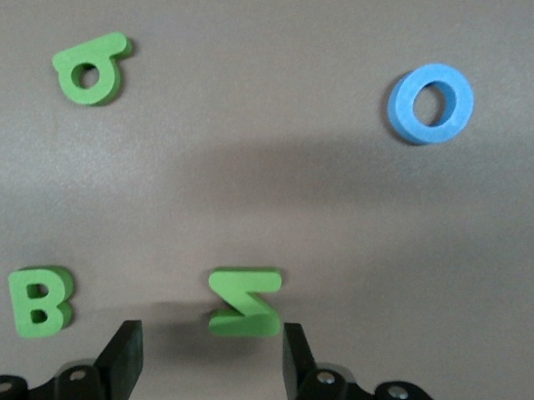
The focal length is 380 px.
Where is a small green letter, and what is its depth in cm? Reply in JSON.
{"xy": [40, 291], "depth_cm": 17.3}
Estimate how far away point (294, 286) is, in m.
0.17
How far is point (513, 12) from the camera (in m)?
0.16
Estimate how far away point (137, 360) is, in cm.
15.5
